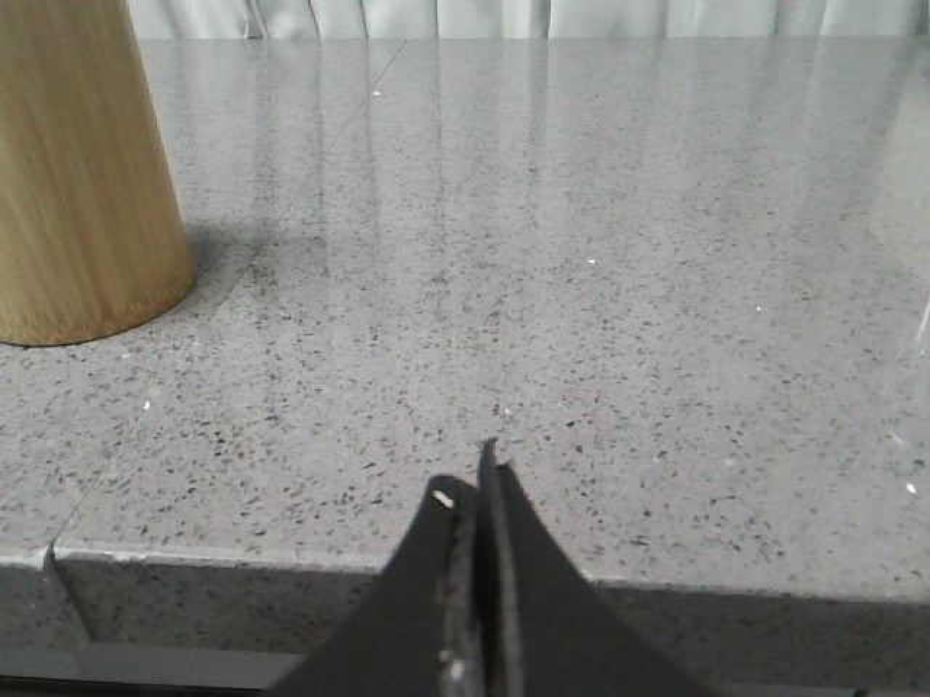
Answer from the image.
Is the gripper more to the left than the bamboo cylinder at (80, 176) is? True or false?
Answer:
false
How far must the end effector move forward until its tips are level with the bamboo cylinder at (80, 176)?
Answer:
14.1cm
